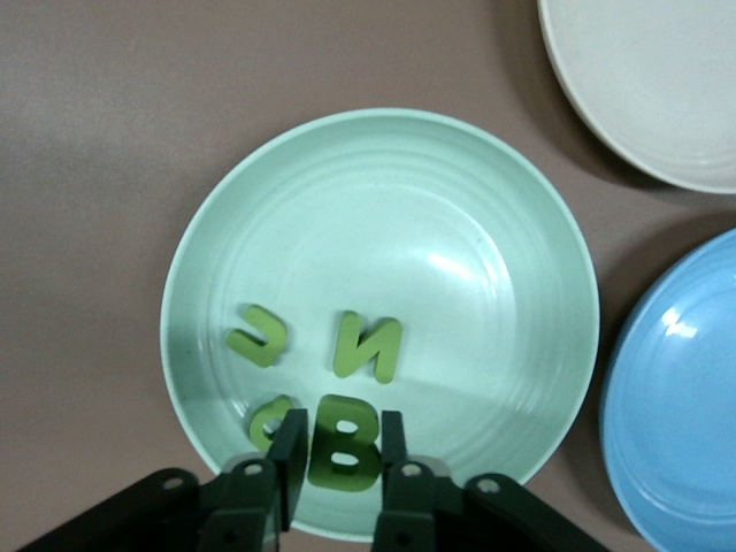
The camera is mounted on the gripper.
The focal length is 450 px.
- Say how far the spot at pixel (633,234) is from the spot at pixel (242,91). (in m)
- 0.210 metres.
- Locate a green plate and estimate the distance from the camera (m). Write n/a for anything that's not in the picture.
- (378,151), 0.199 metres
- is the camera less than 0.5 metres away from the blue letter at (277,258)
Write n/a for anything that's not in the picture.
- n/a
